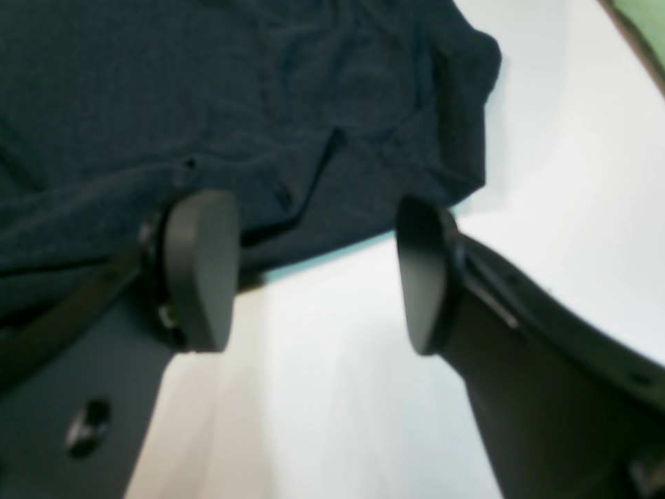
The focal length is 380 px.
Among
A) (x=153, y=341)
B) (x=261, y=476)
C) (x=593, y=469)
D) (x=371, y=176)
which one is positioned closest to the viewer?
(x=593, y=469)

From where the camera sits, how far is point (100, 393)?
2.61 inches

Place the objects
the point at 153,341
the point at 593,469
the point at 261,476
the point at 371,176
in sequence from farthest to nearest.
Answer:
the point at 371,176
the point at 261,476
the point at 153,341
the point at 593,469

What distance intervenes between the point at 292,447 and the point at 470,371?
0.290 ft

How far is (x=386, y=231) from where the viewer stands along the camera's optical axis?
179 millimetres

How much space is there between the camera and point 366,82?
0.698 feet

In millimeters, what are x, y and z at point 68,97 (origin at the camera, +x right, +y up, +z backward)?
(-145, 83, -201)

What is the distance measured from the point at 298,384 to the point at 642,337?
0.494 ft

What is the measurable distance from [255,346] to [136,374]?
0.080 m

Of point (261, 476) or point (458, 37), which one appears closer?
point (261, 476)

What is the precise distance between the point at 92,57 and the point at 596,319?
29.4cm

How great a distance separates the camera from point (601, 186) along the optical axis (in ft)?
0.655

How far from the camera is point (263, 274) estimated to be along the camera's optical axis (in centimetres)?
16.8

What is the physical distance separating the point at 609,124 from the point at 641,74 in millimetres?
50

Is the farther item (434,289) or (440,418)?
(440,418)

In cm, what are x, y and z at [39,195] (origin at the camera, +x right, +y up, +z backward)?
(-14.0, 2.6, -17.4)

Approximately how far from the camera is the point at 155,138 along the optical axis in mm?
193

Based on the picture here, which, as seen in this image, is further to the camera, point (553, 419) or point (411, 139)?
point (411, 139)

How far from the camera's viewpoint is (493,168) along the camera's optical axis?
199 millimetres

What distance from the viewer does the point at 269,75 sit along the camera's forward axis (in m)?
0.210

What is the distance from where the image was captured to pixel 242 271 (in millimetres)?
165

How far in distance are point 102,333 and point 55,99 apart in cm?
19.8

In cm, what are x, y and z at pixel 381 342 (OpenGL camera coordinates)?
(2.0, -3.9, -16.0)
